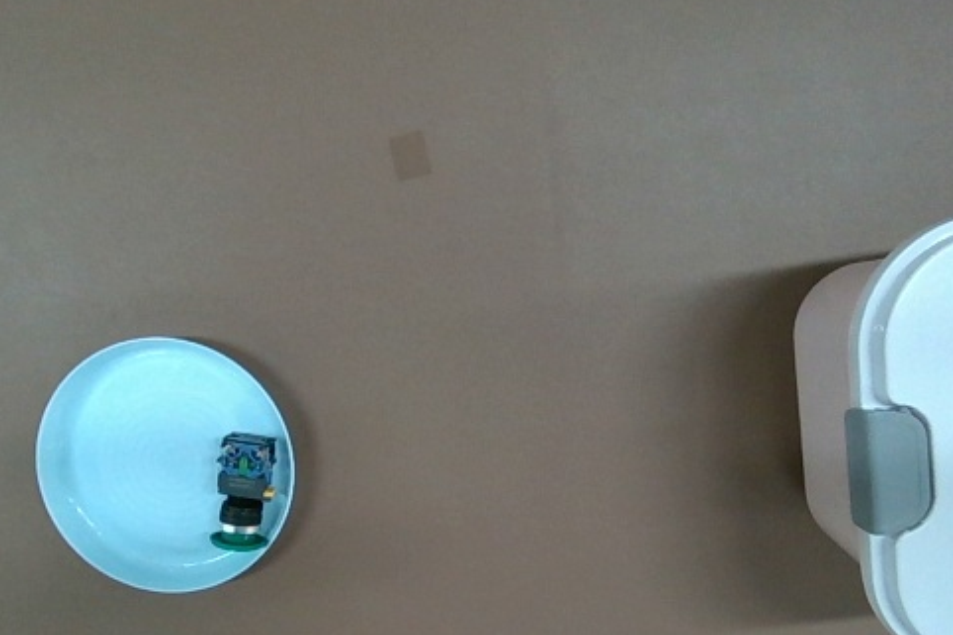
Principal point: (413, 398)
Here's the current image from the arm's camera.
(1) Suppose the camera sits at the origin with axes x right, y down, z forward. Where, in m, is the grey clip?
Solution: (0.237, 0.037, 0.379)
